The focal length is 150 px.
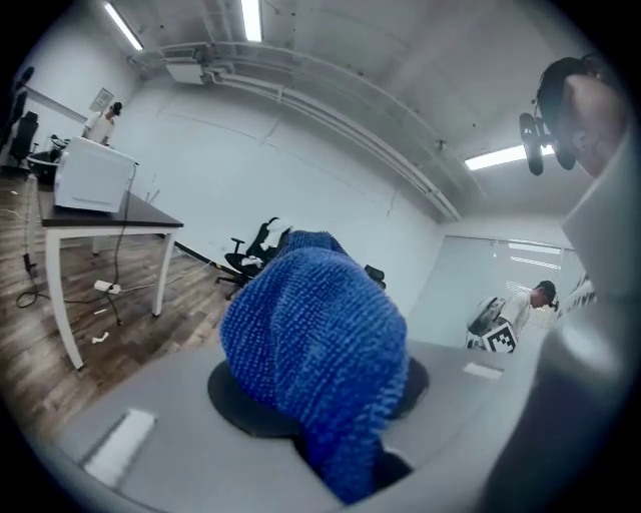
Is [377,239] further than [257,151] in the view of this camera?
Yes

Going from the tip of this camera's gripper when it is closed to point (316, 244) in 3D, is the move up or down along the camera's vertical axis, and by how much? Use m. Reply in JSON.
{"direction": "up", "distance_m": 0.058}

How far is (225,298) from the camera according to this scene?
157.3 centimetres

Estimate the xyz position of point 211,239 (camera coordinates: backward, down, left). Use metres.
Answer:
(-2.086, -0.211, 1.651)

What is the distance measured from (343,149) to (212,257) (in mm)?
2837

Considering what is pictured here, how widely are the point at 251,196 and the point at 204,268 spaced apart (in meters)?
1.290

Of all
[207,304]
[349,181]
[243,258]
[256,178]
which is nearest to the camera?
[207,304]

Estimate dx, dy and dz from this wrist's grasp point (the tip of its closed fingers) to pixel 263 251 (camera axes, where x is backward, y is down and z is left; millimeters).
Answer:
(-1921, -73, 747)

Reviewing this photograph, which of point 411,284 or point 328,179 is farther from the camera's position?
point 411,284

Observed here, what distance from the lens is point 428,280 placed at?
2710 mm

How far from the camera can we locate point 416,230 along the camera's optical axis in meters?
2.808

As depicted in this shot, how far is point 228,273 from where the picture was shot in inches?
85.60

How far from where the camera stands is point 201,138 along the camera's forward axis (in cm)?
180.1

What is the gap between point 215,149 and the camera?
1898 millimetres

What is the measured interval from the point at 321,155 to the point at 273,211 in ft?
4.056

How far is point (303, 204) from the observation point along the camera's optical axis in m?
2.312

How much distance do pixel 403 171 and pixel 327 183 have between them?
1.298 m

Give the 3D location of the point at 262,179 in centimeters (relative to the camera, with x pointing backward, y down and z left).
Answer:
(-213.8, -114.6, 84.2)

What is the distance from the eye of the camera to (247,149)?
2.019m

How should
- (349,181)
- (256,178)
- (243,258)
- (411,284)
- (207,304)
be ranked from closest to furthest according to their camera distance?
(207,304) → (243,258) → (256,178) → (349,181) → (411,284)

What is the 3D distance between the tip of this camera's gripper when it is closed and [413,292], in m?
3.473

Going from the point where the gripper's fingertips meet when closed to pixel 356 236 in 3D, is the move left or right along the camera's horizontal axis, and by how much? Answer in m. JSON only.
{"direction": "right", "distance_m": 0.665}

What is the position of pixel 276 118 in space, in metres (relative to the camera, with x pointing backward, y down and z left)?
(-2.033, -2.317, 0.688)

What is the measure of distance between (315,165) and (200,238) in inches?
86.80

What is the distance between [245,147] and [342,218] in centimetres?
198.0

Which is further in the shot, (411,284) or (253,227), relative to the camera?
(411,284)

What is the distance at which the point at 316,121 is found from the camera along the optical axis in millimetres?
2175
